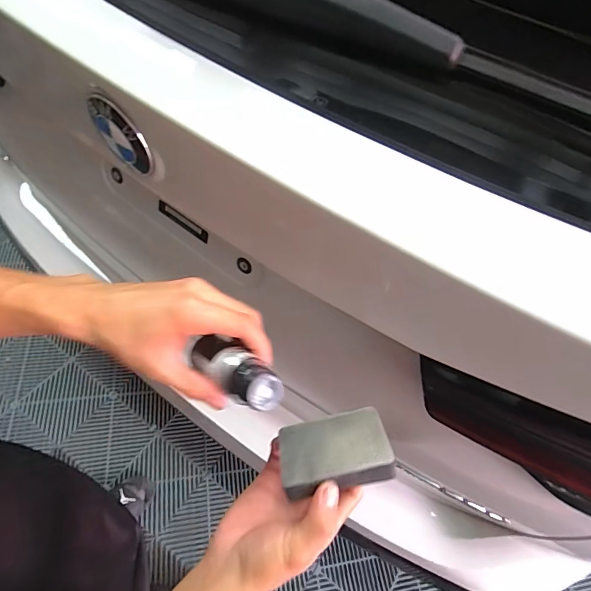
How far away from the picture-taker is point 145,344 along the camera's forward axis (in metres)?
0.272

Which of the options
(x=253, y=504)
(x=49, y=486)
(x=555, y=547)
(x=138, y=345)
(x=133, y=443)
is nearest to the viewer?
(x=138, y=345)

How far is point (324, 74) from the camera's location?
13.02 inches

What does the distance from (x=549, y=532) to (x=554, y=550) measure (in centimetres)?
7.9

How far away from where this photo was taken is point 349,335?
1.648ft

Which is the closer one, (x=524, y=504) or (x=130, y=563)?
(x=130, y=563)

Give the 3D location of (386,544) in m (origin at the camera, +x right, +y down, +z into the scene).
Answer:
(0.151, 0.415, 0.668)

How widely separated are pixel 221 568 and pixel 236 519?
0.116 feet

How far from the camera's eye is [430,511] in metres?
0.632

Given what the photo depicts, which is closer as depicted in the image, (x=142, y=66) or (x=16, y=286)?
(x=16, y=286)

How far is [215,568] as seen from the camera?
296 mm

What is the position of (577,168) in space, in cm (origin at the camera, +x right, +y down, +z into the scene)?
(19.7, -8.8, 27.8)

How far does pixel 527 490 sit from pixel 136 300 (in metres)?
0.475

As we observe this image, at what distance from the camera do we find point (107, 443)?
117.4 cm

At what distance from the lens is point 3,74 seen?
1.574 feet

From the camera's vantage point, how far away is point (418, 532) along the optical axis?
641 millimetres

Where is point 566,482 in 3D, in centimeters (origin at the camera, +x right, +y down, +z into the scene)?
(26.6, 18.4, 39.4)

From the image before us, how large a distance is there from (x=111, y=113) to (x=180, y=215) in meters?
0.185

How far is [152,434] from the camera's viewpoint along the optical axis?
3.967ft

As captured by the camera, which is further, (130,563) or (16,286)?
(130,563)

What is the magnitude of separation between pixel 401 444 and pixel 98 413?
102.9 centimetres

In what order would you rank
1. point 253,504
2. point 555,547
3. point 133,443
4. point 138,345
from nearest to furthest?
point 138,345 → point 253,504 → point 555,547 → point 133,443

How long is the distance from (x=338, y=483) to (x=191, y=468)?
0.994 metres
